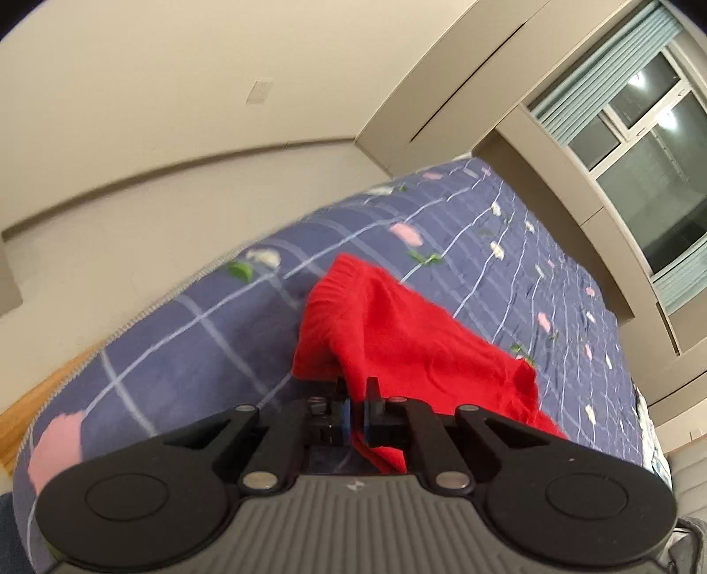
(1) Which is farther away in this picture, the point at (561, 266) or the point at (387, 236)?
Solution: The point at (561, 266)
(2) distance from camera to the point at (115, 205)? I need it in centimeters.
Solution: Roughly 72.5 cm
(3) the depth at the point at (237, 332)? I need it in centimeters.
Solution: Roughly 19.4 cm
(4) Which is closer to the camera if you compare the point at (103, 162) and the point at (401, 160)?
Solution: The point at (103, 162)
